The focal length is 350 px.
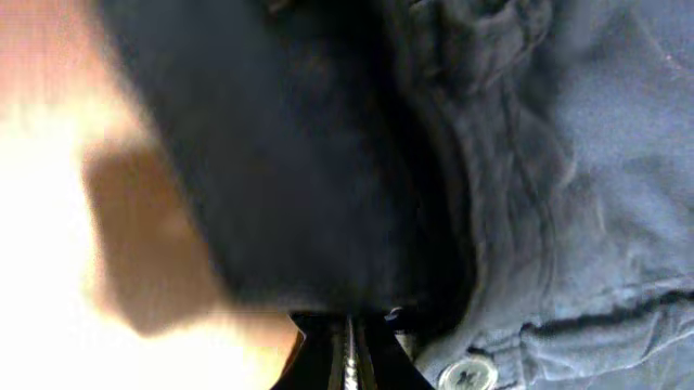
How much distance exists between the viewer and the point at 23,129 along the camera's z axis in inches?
2.46

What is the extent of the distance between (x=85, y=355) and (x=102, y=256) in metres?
0.026

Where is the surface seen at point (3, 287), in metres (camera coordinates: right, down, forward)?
(-0.070, 0.019, 0.071)

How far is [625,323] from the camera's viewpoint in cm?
15.2

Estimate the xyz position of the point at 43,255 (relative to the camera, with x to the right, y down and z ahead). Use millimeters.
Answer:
(-62, 12, 70)

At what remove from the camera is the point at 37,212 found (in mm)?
68

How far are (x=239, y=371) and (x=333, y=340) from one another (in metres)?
0.035

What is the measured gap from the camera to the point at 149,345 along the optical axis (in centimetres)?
8.4

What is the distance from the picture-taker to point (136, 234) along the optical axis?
7.6 centimetres

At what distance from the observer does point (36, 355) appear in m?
0.077

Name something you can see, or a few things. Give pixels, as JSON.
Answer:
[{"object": "white button", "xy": [468, 374]}]

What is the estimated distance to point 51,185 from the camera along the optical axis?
6.7 cm

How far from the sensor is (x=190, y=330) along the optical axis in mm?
86

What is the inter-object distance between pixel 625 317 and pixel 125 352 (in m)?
0.187
